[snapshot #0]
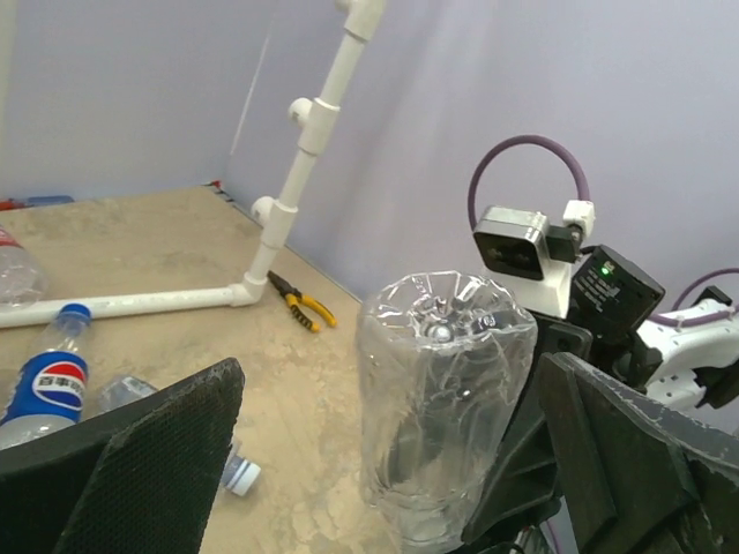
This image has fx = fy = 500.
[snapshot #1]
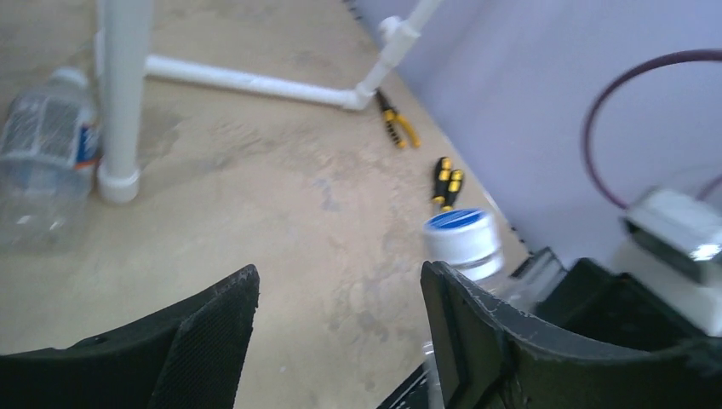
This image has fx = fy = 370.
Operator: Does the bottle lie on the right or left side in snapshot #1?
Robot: left
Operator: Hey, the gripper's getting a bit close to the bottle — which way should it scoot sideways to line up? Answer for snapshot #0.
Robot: left
